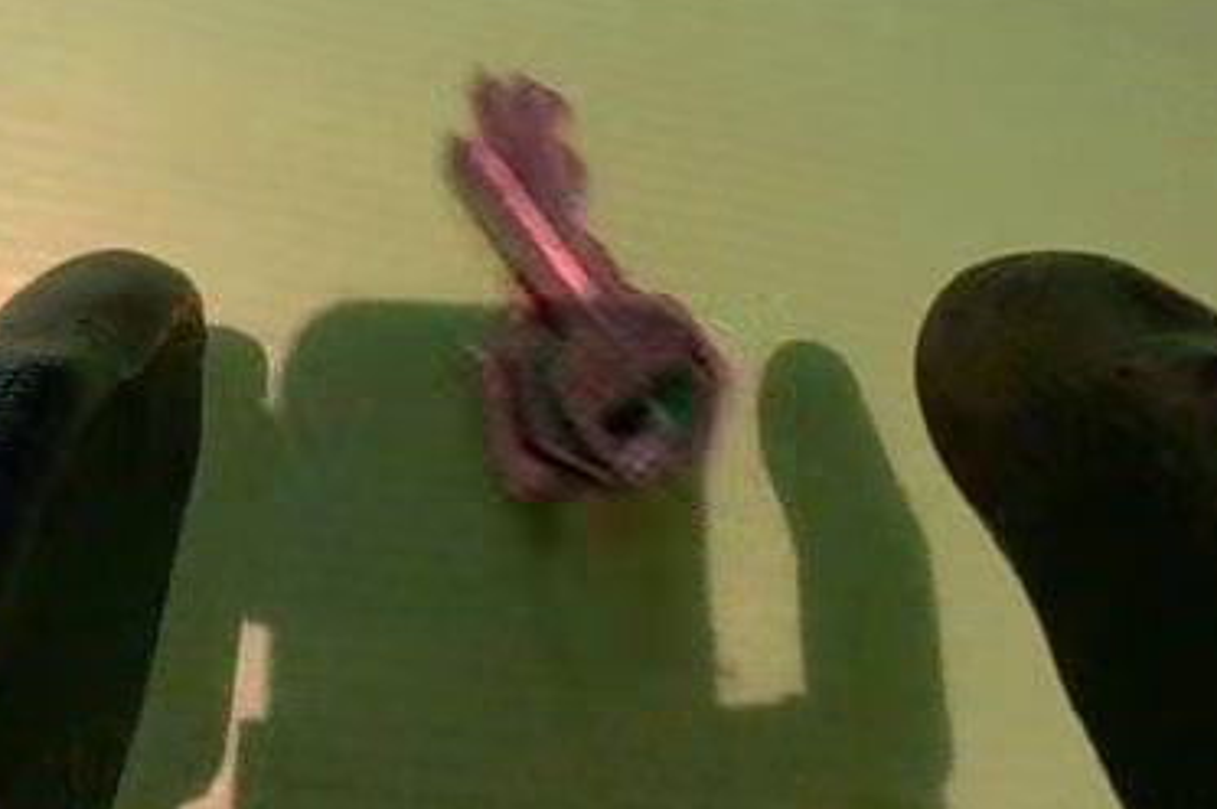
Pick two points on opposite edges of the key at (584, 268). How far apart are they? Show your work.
Actual size ≈ 4.5 cm
Edge pixels: (559, 95), (617, 489)
Size in pixels = √((617 − 559)² + (489 − 95)²) = 398 px
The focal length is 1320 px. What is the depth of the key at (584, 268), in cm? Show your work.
Depth = focal length × actual size / size in pixels = 1320 × 4.5 / 398 = 14.9 cm
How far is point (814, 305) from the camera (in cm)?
14.9
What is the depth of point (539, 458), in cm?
13.7
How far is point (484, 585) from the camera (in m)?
0.133
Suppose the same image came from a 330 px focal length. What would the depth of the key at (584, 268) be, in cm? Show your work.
Depth = focal length × actual size / size in pixels = 330 × 4.5 / 398 = 3.7 cm
